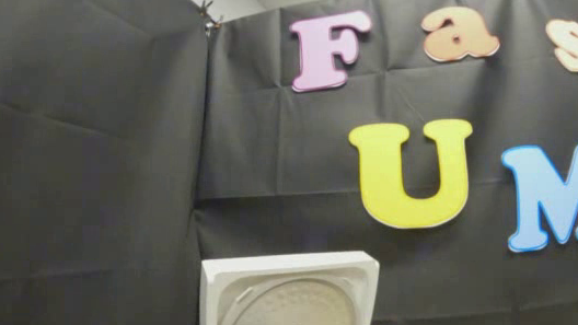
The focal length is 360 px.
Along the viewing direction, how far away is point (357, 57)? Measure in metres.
1.159 m
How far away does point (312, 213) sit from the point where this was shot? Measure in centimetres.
104.4 cm
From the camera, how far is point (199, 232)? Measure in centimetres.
117.2 cm
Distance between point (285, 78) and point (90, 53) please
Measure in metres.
0.684 m
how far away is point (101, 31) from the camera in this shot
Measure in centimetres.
89.7 cm
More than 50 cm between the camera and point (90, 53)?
yes
